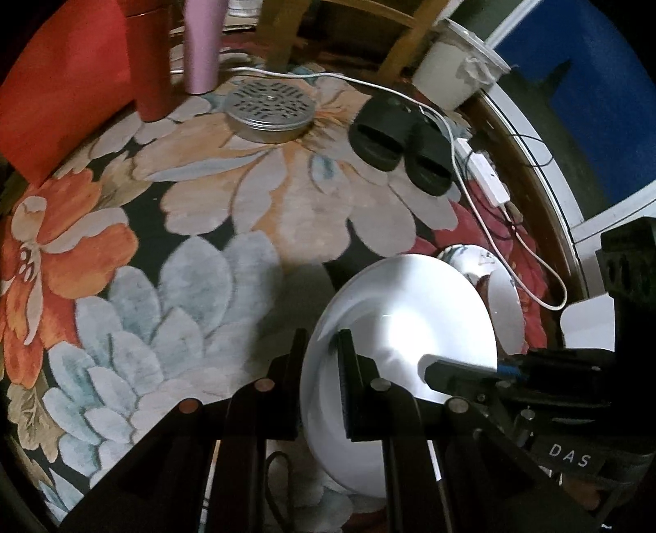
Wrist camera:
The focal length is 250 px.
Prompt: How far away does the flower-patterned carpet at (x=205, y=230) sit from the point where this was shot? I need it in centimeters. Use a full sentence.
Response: The camera sees the flower-patterned carpet at (x=205, y=230) at a depth of 25.7 centimeters.

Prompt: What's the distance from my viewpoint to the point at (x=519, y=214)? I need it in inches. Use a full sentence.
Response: Seen from the camera, the point at (x=519, y=214) lies at a depth of 20.7 inches.

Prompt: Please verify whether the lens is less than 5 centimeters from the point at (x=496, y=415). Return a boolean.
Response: False

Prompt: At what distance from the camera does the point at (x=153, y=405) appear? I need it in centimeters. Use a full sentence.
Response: Along the camera's viewing axis, the point at (x=153, y=405) is 18.5 centimeters out.

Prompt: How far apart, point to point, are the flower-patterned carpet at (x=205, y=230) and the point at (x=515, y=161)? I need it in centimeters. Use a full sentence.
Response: The flower-patterned carpet at (x=205, y=230) and the point at (x=515, y=161) are 76.1 centimeters apart.

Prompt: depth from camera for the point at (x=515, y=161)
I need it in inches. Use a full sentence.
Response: Seen from the camera, the point at (x=515, y=161) lies at a depth of 20.1 inches.

